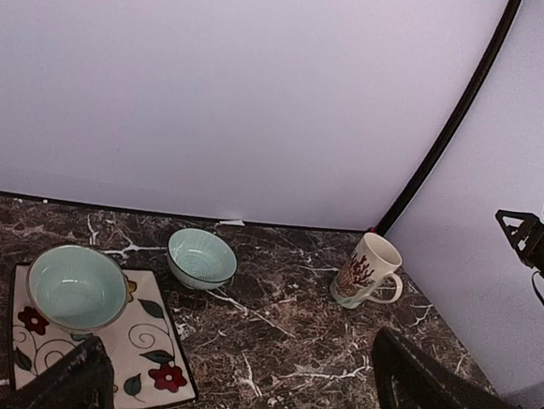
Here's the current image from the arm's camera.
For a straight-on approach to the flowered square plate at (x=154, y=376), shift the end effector 10.0 centimeters to the left and 25.0 centimeters down.
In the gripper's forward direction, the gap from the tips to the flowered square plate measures 14.2 centimeters.
